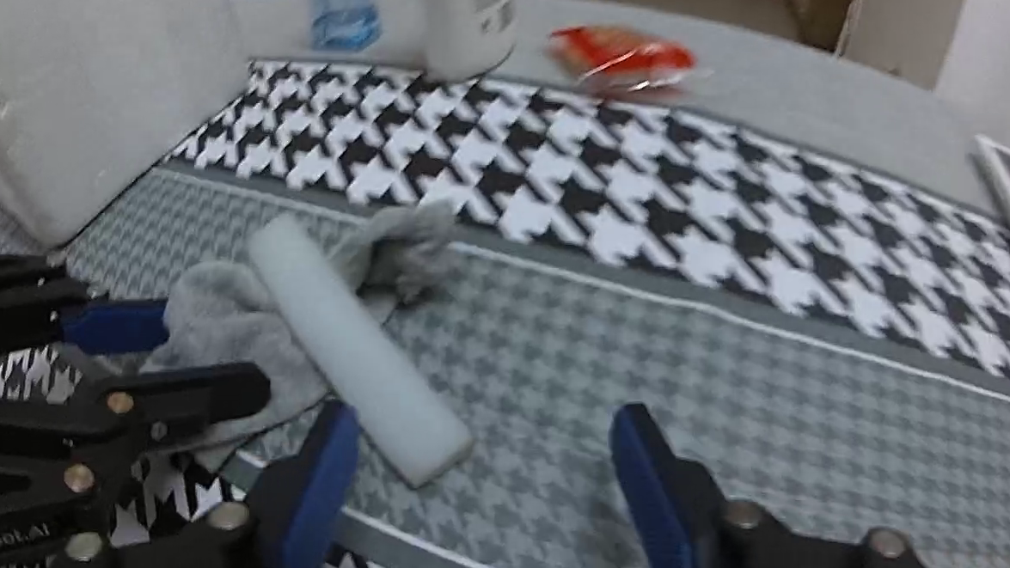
estimated width of the large white foam block at (404, 413): 2.2 centimetres
